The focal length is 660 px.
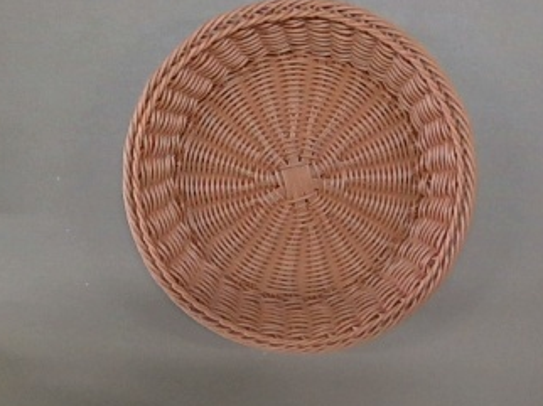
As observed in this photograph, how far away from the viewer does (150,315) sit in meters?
0.62

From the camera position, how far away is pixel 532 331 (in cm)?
60.5

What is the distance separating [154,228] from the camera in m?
0.56

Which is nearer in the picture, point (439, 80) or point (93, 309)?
point (439, 80)

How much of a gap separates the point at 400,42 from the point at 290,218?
174mm

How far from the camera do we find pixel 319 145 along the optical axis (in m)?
0.58

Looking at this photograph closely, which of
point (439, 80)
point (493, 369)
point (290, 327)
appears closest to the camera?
point (439, 80)

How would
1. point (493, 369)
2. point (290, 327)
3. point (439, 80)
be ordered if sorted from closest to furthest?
point (439, 80) < point (290, 327) < point (493, 369)

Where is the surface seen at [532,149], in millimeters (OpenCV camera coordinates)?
(239, -49, 593)

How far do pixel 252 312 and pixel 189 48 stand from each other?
228 mm

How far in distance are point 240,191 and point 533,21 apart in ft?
0.98

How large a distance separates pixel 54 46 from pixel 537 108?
17.00 inches

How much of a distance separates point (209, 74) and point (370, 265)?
218mm

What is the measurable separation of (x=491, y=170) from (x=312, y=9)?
0.713 ft

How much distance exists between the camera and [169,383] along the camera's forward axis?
2.039 ft

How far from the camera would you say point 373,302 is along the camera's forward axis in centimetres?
57.3

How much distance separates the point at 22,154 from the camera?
1.998ft

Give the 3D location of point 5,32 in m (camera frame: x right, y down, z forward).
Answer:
(-0.230, -0.146, 0.601)

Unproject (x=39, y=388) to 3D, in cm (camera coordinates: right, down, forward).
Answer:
(-22.3, 17.9, 62.6)

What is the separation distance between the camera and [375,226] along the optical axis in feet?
1.93

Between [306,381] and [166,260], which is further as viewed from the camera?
[306,381]

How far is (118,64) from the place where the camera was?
0.60m

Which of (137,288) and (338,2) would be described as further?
(137,288)
